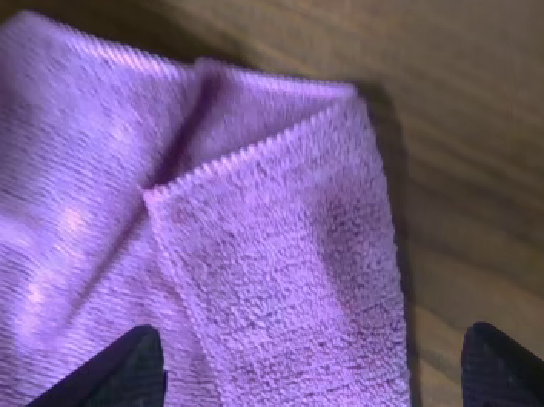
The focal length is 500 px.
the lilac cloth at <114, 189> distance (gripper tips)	93 millimeters
